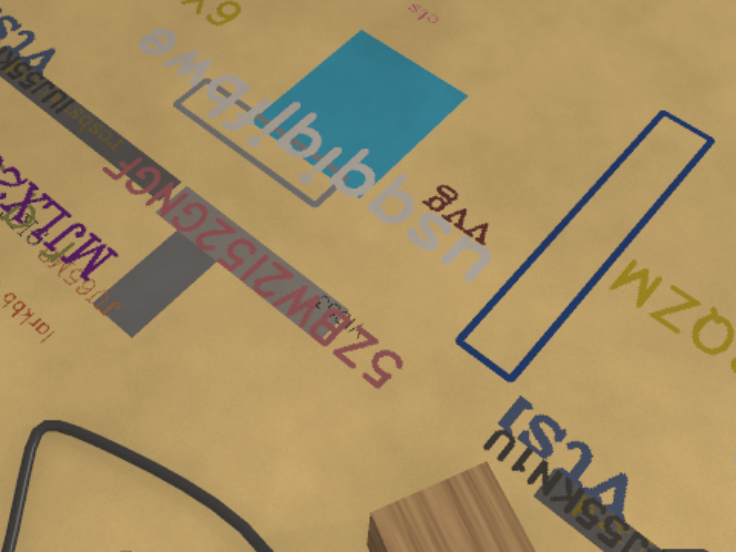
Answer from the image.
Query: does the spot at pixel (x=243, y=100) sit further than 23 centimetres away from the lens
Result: yep
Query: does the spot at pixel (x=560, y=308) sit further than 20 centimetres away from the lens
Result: yep
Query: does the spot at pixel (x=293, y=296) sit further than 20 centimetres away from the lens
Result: yep
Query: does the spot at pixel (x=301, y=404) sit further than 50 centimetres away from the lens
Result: nope
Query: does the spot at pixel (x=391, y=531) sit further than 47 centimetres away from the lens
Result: nope
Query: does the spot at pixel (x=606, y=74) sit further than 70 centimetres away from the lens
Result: nope
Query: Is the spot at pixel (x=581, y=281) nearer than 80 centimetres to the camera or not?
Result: yep
